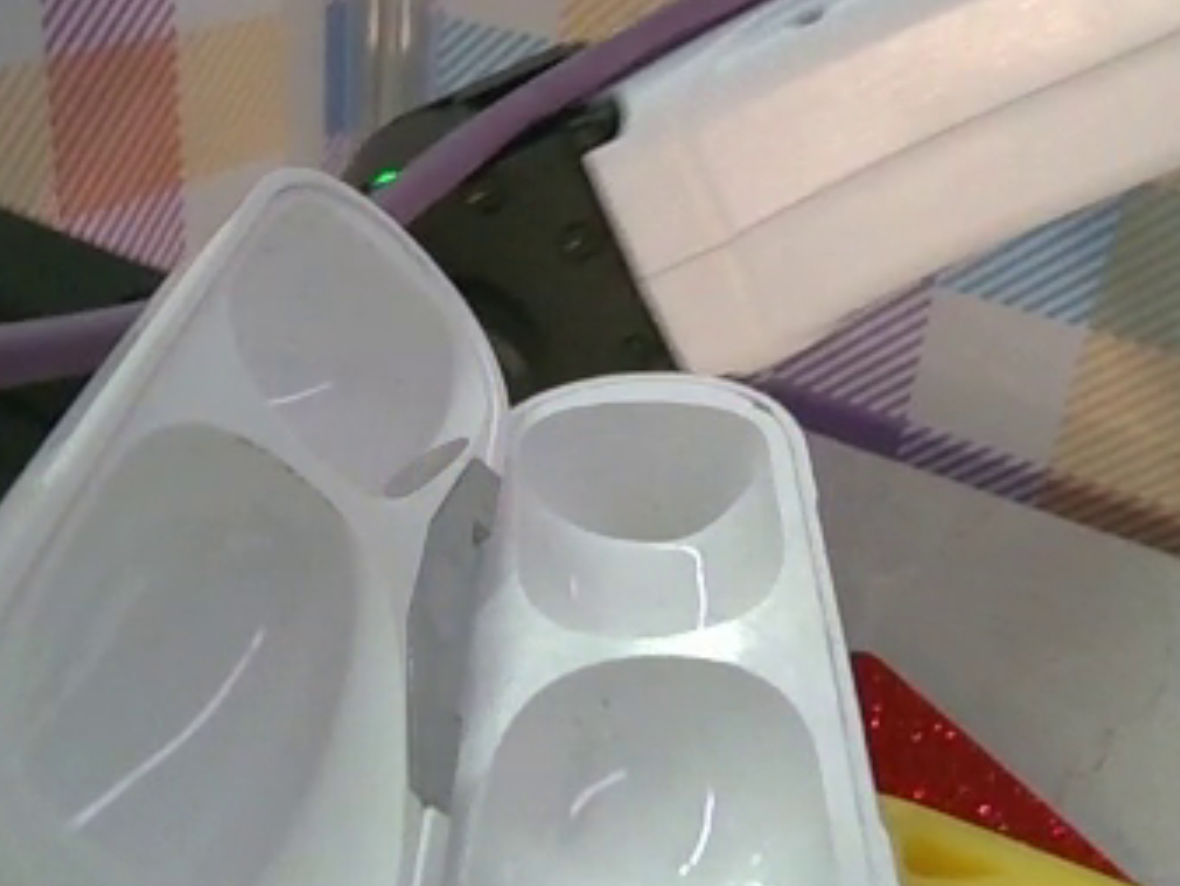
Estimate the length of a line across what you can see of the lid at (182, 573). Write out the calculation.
Real size ≈ 2.4 cm
Edge pixels: (33, 467), (455, 768)
Apparent size = √((455 - 33)² + (768 - 467)²) = 518 px
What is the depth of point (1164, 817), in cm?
51.9
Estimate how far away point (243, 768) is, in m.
0.057
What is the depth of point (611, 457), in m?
0.090
